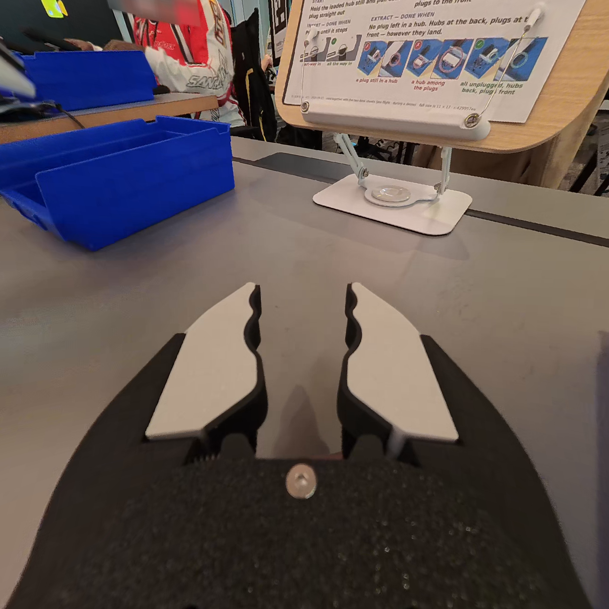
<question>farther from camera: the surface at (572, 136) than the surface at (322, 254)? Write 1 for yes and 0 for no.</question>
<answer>1</answer>
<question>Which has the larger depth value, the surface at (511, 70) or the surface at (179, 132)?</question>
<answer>The surface at (179, 132)</answer>
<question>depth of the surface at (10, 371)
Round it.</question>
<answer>21 cm</answer>
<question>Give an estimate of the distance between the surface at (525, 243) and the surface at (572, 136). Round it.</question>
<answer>118 cm</answer>
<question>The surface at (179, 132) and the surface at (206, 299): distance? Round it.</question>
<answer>43 cm</answer>
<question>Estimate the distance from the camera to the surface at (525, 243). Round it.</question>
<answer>32 cm</answer>
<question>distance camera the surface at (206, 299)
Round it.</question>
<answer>27 cm</answer>
